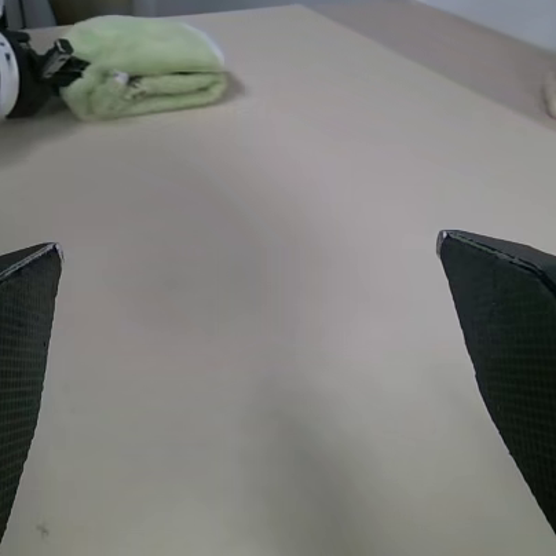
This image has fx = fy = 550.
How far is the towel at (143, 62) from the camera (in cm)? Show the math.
Physical span ≈ 12.2 cm
Opposite edges: (84, 71), (220, 51)
Span in the image = √((220 - 84)² + (71 - 51)²) = 137 px
Depth = focal length × physical span / span in the image = 550 × 12.2 / 137 = 49.0 cm
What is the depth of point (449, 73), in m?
0.57
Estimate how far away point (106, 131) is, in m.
0.45
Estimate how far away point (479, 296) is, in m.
0.09
